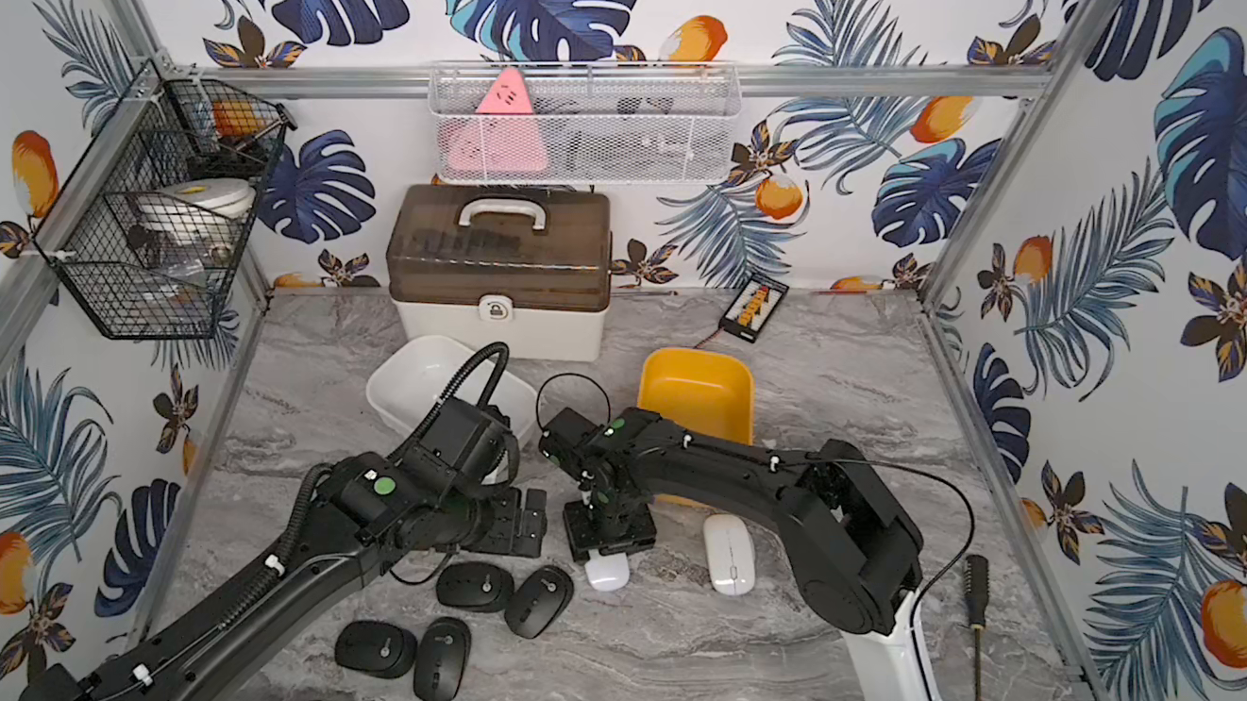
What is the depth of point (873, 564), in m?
0.546
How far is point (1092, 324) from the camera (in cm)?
89.2
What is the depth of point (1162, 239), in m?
0.788
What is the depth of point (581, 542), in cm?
83.1
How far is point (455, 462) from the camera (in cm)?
58.3
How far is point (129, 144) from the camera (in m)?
0.848
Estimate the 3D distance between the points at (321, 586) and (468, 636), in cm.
41.3
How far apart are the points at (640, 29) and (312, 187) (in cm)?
55.0
